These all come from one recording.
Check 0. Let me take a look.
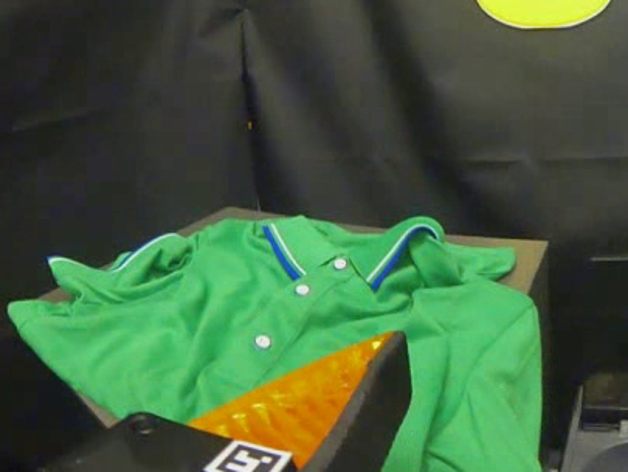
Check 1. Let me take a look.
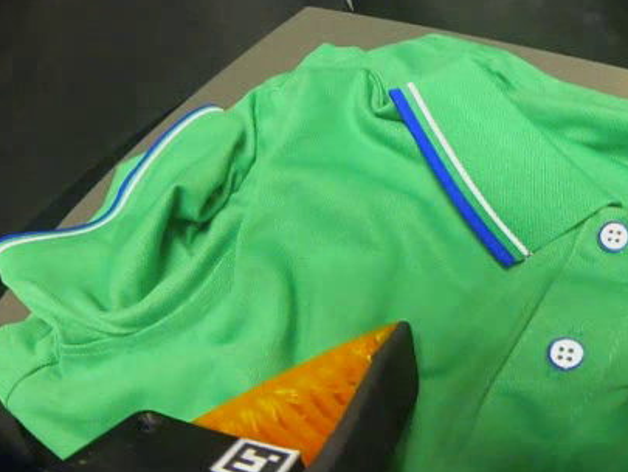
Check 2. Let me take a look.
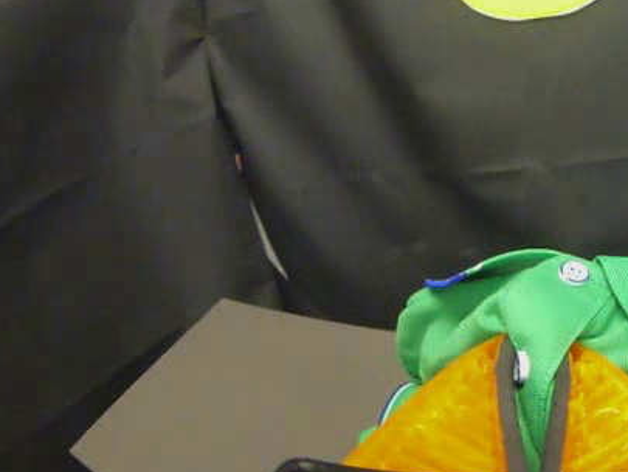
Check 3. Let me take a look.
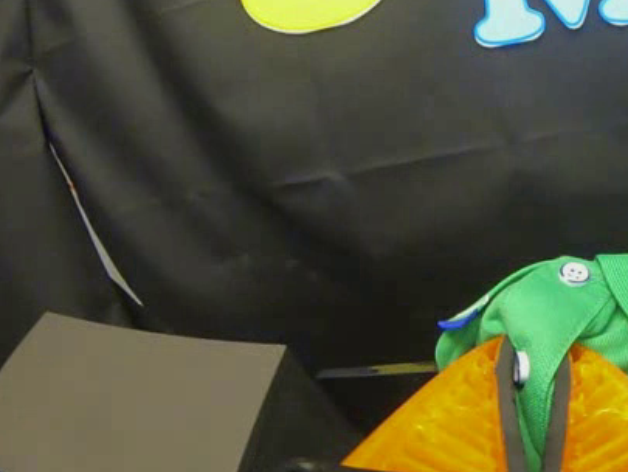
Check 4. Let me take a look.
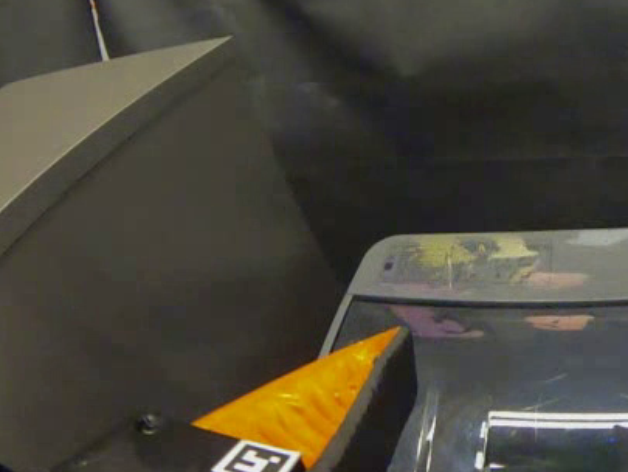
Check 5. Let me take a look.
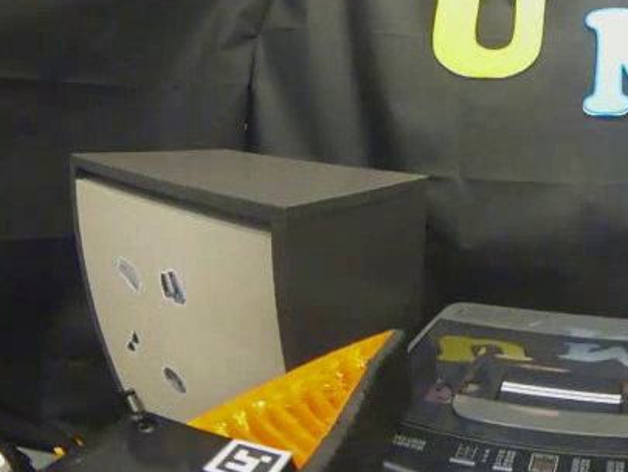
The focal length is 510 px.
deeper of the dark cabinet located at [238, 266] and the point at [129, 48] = point at [129, 48]
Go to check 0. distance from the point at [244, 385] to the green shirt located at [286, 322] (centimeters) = 6.0
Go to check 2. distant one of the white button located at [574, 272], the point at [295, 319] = point at [295, 319]
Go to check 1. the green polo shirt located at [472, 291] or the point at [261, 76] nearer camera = green polo shirt located at [472, 291]
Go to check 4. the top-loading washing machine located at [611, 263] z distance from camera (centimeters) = 31.3
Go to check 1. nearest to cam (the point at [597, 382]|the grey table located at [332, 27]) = point at [597, 382]
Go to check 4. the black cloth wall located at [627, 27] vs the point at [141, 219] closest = point at [141, 219]
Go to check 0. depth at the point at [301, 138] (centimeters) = 107.5
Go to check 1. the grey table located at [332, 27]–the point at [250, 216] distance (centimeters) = 21.4
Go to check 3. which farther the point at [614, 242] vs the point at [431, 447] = point at [614, 242]
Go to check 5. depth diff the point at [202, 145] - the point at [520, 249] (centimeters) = 19.2
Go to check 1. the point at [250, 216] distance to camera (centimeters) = 19.2
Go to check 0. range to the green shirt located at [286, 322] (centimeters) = 31.0
